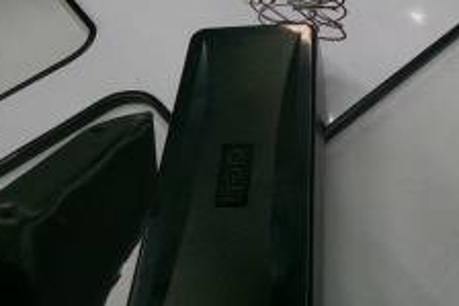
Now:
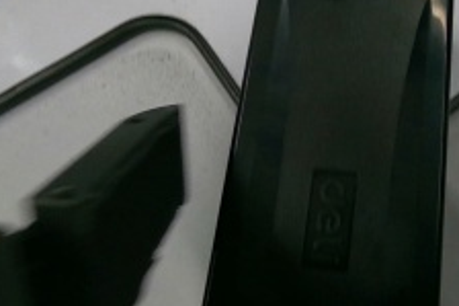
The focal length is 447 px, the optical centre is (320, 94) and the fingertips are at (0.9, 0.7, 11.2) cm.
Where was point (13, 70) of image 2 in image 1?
[15, 141]
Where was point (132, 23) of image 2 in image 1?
[107, 98]
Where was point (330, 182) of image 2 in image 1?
[234, 152]
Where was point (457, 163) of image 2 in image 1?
[352, 160]
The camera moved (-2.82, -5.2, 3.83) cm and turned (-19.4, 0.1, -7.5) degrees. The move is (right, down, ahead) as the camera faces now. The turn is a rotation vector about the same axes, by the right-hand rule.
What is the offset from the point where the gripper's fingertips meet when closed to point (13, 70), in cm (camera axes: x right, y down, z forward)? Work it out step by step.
Same point in image 1: (15, 141)
Lens distortion: small
With the camera's turn undone = (15, 141) rotated by (19.4, -0.1, 7.5) degrees = (9, -55)
Parallax in y = -55 - 70 = -125 px
Pixels from centre = -55 - 94 = -149 px
Depth = (focal length × move down - pixels from centre × move ahead) / parallax = (447 × (-5.2) - (-149) × 3.83) / (-125) = (-2324.4 - (-570.67)) / (-125) = -1753.73 / (-125) = 14.0 cm
Right of the camera = (x - centre x) × depth / focal length = (13 - 320) × 14.0 / 447 = -9.6 cm
Down from the camera = (y - centre y) × depth / focal length = (70 - 94) × 14.0 / 447 = -0.8 cm
Offset = (right, down, depth) - fingertips = (-9.6, -0.8, 14.0) - (0.9, 0.7, 11.2) = (-10.5, -1.5, 2.8) cm
Between the fingers? no
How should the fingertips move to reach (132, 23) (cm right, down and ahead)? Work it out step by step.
Same point in image 1: (107, 98)
Lens distortion: small
With the camera's turn undone = (107, 98) rotated by (19.4, -0.1, 7.5) degrees = (103, -89)
Parallax in y = -89 - 23 = -112 px
Pixels from centre = -89 - 94 = -183 px
Depth = (focal length × move down - pixels from centre × move ahead) / parallax = (447 × (-5.2) - (-183) × 3.83) / (-112) = (-2324.4 - (-700.89)) / (-112) = -1623.51 / (-112) = 14.5 cm
Right of the camera = (x - centre x) × depth / focal length = (132 - 320) × 14.5 / 447 = -6.1 cm
Down from the camera = (y - centre y) × depth / focal length = (23 - 94) × 14.5 / 447 = -2.3 cm
Offset = (right, down, depth) - fingertips = (-6.1, -2.3, 14.5) - (0.9, 0.7, 11.2) = (-7.0, -3.0, 3.3) cm
Between the fingers? no
